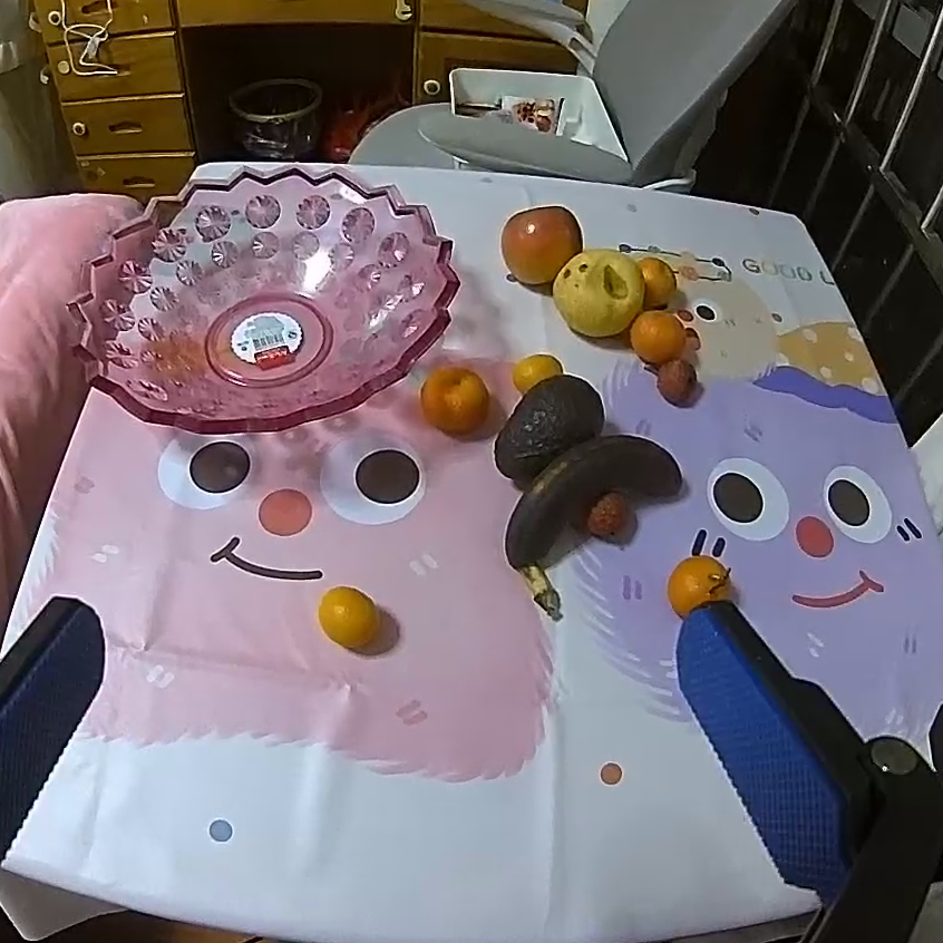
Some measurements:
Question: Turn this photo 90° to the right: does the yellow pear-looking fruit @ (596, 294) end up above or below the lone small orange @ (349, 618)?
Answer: Below

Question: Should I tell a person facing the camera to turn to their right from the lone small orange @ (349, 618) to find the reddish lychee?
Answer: No

